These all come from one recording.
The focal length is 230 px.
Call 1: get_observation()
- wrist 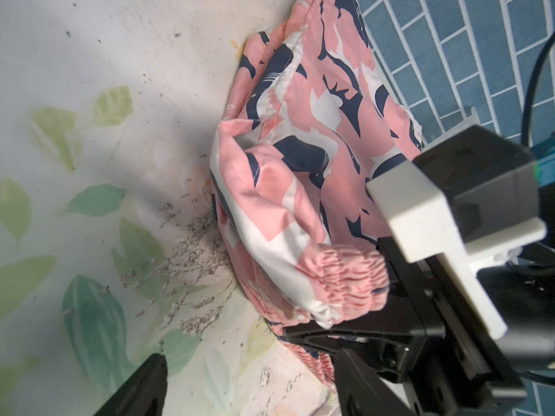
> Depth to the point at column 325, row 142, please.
9.0 in
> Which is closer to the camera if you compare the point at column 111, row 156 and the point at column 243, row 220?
The point at column 243, row 220
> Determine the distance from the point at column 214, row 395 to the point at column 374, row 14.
23.4 in
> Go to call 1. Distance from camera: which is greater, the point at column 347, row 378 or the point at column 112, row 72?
The point at column 112, row 72
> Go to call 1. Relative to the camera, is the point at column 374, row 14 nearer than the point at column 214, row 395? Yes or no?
No
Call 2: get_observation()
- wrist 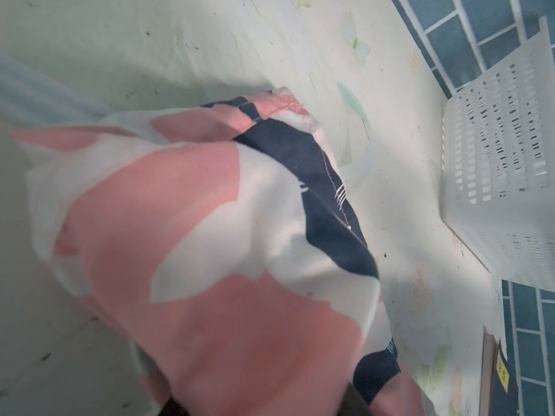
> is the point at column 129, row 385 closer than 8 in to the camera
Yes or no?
Yes
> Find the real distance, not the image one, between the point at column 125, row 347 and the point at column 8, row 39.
4.2 in
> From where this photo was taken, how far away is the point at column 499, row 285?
20.2 in
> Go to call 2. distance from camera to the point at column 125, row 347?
3.3 in
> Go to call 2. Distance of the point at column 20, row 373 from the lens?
2.6 in
